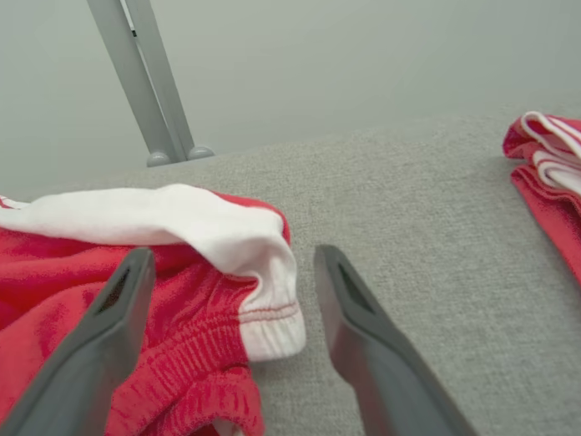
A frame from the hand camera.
What's the range from the camera to pixel <567, 155>, in millimetres? Return JSON. -> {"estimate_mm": 188}
Please give distance of pixel <558, 392> from pixel <249, 49>. (in millimetres) Return JSON. -> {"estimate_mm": 488}
Estimate the camera's range to pixel <558, 392>. (in millimetres) Return JSON. -> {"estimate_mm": 133}
Checking: how far is pixel <464, 395> from my camera right now, in millimetres? Return JSON. -> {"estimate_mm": 135}
Depth order question: does pixel <548, 227> come after pixel <249, 49> going away from the camera? Return JSON. -> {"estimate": false}
How far away does pixel <429, 197> sit from the point where this was shot, in millimetres? Return JSON. -> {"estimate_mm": 217}
Pixel <133, 142> — depth, in millimetres? Return JSON. -> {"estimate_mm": 601}
